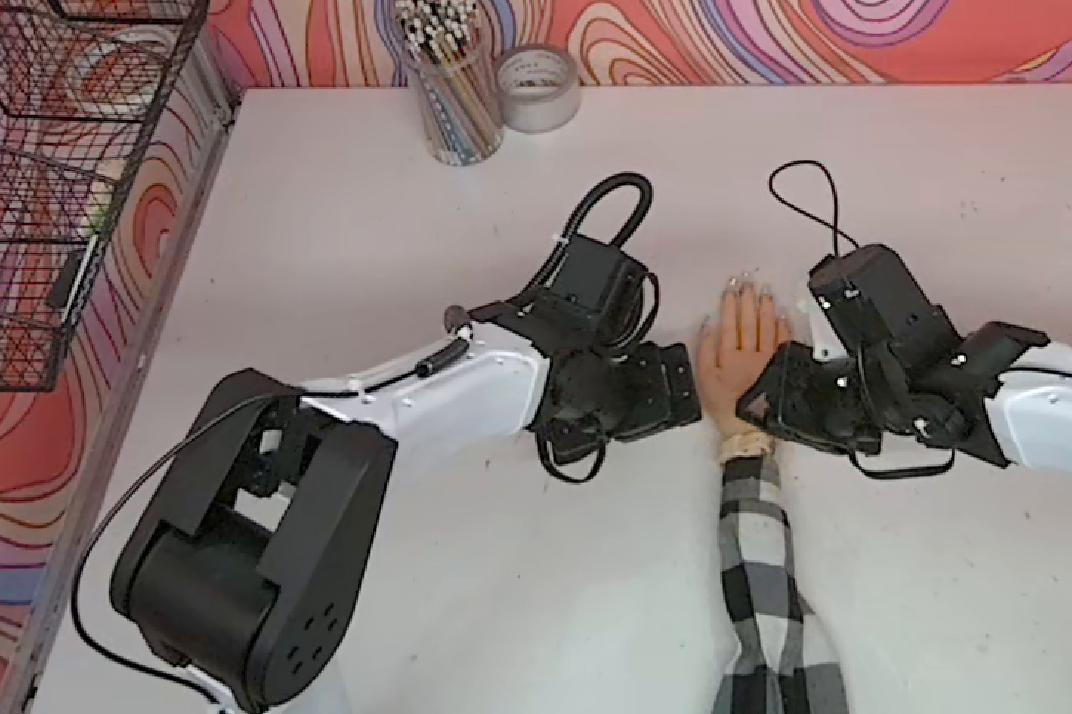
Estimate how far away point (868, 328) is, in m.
0.72
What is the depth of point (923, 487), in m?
0.92
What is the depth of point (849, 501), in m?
0.91
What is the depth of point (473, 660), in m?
0.84
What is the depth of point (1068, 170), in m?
1.16
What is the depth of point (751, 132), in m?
1.21
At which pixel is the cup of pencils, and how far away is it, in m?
(457, 87), 1.085 m
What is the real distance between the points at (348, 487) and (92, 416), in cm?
67.6
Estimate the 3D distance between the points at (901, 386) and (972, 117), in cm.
58.6
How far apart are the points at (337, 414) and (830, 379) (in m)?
0.38
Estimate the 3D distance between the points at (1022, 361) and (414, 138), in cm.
73.3
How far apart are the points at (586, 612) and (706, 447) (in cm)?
16.9
